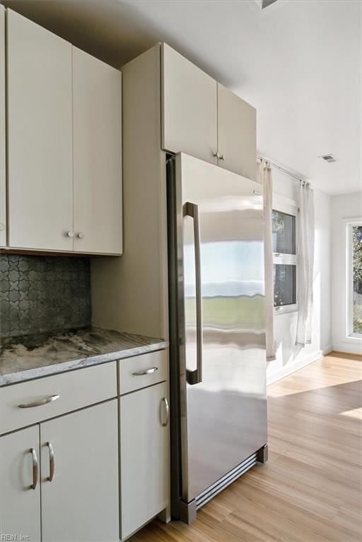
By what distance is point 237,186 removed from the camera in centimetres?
215

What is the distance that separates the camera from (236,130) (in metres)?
2.33

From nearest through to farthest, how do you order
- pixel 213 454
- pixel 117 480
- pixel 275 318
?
pixel 117 480
pixel 213 454
pixel 275 318

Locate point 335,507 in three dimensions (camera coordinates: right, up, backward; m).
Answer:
(0.85, -1.30, -1.95)

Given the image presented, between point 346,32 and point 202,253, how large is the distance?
4.64 feet

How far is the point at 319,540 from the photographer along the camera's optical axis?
5.57 feet

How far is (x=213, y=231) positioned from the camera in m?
1.95

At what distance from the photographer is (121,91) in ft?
6.59

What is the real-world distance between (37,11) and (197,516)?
2.69m

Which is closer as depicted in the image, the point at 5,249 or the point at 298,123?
the point at 5,249

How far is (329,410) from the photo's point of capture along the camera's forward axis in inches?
130

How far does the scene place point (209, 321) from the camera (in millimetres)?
1905

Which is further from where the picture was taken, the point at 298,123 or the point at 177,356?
the point at 298,123

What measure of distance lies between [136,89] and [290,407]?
3.00 metres

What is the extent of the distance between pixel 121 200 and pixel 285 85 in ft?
4.75

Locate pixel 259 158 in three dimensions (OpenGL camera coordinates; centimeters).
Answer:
(80, 115, -363)

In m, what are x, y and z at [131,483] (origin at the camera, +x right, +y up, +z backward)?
(-0.23, -0.97, -1.62)

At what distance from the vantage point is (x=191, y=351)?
1804 mm

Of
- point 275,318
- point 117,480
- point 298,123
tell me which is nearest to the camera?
point 117,480

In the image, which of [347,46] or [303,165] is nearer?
[347,46]

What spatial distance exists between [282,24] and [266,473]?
2617 mm

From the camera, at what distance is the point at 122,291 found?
79.5 inches

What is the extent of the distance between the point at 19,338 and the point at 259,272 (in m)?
1.48
